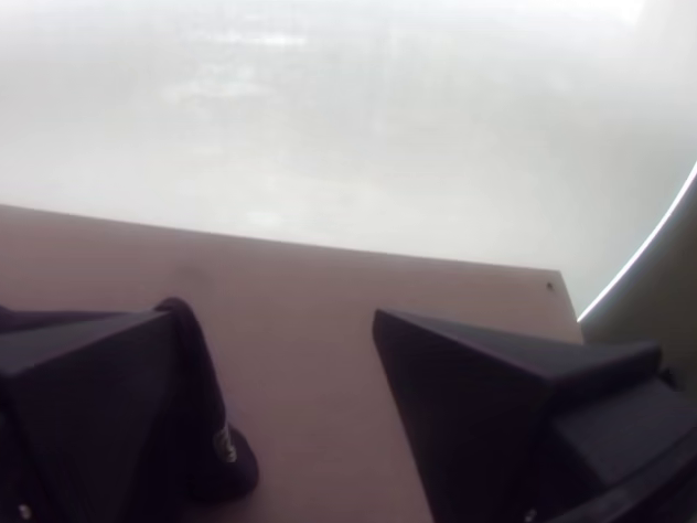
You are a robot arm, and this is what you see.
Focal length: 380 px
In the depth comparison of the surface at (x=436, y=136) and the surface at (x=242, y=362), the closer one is the surface at (x=242, y=362).
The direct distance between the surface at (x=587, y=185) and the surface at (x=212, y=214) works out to 44.2 cm.
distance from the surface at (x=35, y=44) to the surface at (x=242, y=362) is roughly 36.0 cm
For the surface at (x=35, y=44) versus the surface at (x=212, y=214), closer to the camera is the surface at (x=35, y=44).
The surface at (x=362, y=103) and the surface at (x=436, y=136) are 7.8 cm apart.
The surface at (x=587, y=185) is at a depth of 37.9 cm.
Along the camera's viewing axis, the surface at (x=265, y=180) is 37.3 cm out.
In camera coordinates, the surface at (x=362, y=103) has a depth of 31.1 cm.
